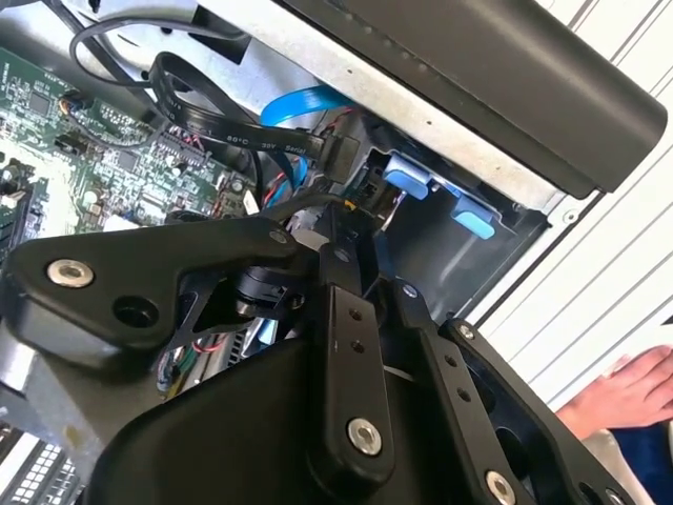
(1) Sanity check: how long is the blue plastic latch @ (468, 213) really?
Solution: 0.7 inches
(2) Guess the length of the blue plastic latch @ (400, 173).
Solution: 0.6 inches
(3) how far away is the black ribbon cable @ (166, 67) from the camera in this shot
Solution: 5.7 inches
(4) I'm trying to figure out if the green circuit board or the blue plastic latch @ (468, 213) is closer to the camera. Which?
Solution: the blue plastic latch
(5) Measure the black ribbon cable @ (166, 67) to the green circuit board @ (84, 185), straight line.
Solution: 7.4 inches
